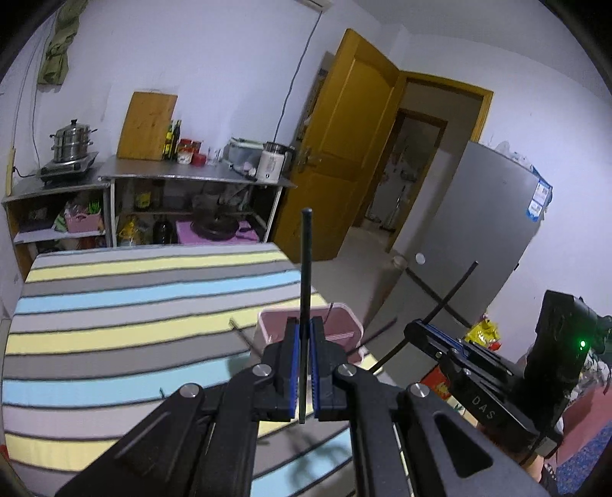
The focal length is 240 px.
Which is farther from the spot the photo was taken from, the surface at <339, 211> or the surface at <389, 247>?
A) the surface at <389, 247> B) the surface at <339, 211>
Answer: A
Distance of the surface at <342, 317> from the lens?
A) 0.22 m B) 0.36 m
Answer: B
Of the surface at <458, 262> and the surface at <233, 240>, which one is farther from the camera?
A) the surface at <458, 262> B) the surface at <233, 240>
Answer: B
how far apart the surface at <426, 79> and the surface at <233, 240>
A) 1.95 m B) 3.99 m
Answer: A
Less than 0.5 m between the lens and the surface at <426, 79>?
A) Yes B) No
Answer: B
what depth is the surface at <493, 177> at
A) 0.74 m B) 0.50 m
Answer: A
